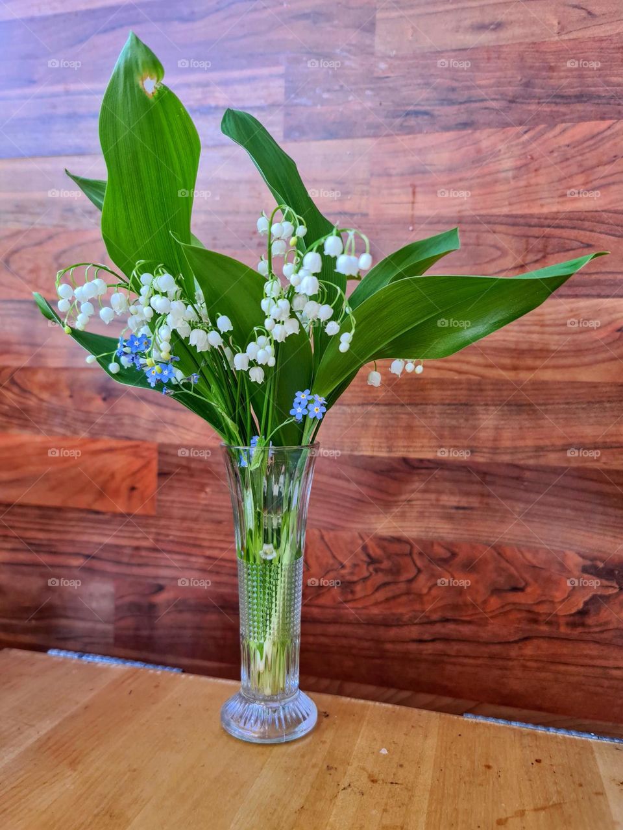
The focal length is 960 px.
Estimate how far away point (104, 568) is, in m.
0.59
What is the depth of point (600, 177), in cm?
50.7
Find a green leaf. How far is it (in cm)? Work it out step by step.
Location: (436, 316)
Edge pixels: (322, 361), (603, 251)
Size in the image = √((603 − 322)² + (361 − 251)²) = 302 px
Physical size ≈ 12.9 cm
Distance from the camera = focal length × physical size ÷ size in the image = 960 × 12.9 ÷ 302 = 41.0 cm
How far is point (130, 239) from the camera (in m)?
0.42
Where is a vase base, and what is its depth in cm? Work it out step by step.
Location: (268, 718)
Edge pixels: (221, 720), (317, 717)
Size in the image = √((317 − 221)² + (720 − 717)²) = 96 px
Physical size ≈ 4.6 cm
Distance from the camera = focal length × physical size ÷ size in the image = 960 × 4.6 ÷ 96 = 46.0 cm
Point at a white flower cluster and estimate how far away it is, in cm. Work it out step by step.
Location: (305, 279)
Edge pixels: (287, 207), (341, 350)
Size in the image = √((341 − 287)² + (350 − 207)²) = 153 px
Physical size ≈ 6.4 cm
Distance from the camera = focal length × physical size ÷ size in the image = 960 × 6.4 ÷ 153 = 40.2 cm
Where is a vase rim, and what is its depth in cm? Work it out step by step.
Location: (272, 447)
Edge pixels: (221, 446), (319, 446)
Size in the image = 319 − 221 = 98 px
Physical size ≈ 4.5 cm
Distance from the camera = focal length × physical size ÷ size in the image = 960 × 4.5 ÷ 98 = 44.1 cm
